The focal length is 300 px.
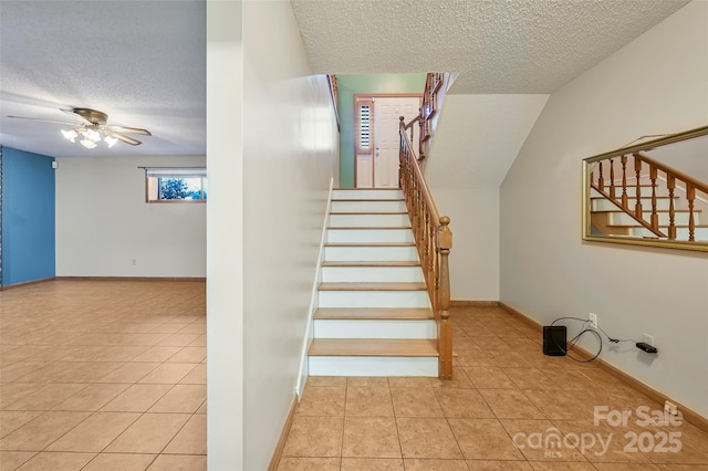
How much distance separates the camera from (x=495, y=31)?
199 centimetres

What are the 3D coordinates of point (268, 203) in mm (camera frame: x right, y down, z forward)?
(-383, -141, 1318)

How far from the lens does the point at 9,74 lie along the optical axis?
2.65 metres

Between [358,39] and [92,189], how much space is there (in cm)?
655

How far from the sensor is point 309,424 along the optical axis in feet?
5.59

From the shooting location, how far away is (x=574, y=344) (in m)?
2.65

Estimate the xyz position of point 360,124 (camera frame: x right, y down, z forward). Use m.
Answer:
(0.12, -2.13, 5.66)

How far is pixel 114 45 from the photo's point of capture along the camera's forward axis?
226cm

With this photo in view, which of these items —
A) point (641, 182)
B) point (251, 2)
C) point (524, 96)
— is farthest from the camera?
point (524, 96)

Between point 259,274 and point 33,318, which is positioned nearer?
point 259,274

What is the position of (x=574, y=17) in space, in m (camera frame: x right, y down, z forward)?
(1.38, -1.37, 1.85)

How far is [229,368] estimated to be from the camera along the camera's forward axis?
1016 mm

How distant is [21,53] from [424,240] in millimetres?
3636

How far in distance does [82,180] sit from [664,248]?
8.51 metres

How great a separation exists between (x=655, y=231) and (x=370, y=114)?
4702mm

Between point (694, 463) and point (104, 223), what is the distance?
321 inches

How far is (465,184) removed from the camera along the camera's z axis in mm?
4102

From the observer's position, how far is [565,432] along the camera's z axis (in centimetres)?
163

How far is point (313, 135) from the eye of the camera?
2.72 meters

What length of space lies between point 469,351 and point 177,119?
4.45 meters

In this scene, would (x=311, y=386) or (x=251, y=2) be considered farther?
(x=311, y=386)

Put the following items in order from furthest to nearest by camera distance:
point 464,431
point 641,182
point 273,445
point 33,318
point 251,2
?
point 33,318
point 641,182
point 464,431
point 273,445
point 251,2

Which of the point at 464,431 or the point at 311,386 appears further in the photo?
the point at 311,386
